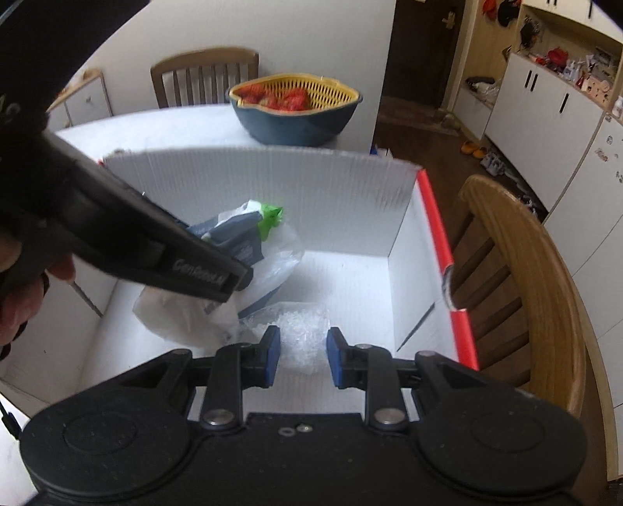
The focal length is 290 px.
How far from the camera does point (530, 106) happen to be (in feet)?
4.29

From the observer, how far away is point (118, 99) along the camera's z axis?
1019mm

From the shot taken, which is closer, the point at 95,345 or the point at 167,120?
the point at 95,345

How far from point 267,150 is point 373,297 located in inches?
6.15

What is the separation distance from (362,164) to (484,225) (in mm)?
300

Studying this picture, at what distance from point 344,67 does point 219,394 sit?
4.263 feet

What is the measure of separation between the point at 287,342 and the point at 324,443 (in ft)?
0.32

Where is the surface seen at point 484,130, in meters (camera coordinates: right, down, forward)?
(1.532, -1.157, 1.929)

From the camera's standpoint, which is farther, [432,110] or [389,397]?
[432,110]

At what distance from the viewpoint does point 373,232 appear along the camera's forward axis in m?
0.26

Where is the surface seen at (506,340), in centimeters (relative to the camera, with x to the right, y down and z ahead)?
(84.1, 31.3, 97.2)

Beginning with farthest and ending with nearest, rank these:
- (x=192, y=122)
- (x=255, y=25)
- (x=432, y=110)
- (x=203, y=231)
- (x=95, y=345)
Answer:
(x=432, y=110), (x=255, y=25), (x=192, y=122), (x=95, y=345), (x=203, y=231)

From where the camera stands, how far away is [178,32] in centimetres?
82.4

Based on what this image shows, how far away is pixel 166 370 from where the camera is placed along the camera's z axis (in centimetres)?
7.6

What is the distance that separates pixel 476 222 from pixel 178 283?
5.775 feet

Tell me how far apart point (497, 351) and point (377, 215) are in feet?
0.94

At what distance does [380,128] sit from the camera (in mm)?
2091

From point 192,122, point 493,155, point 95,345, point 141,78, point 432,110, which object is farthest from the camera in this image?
point 432,110

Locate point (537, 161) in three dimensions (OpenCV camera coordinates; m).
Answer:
(1.548, -0.693, 1.373)

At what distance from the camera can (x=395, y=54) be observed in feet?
6.82

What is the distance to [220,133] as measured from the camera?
441 millimetres

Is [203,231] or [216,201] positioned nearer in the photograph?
[203,231]

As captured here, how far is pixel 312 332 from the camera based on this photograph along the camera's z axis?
0.15 metres
